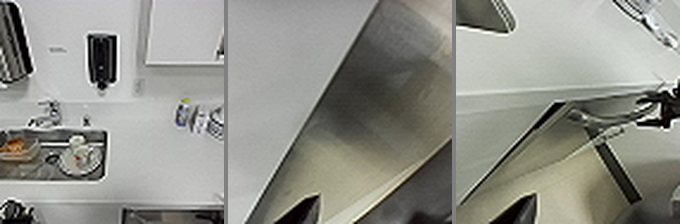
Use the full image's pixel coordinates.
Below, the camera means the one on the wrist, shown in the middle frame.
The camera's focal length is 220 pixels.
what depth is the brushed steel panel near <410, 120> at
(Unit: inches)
~5.0 in
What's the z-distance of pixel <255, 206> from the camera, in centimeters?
~13.0 cm
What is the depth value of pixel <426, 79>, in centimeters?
~11.3 cm
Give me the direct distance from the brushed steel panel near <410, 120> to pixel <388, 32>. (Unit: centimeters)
~6.0 cm
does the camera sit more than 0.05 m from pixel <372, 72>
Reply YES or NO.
YES
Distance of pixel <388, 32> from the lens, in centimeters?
~8.8 cm
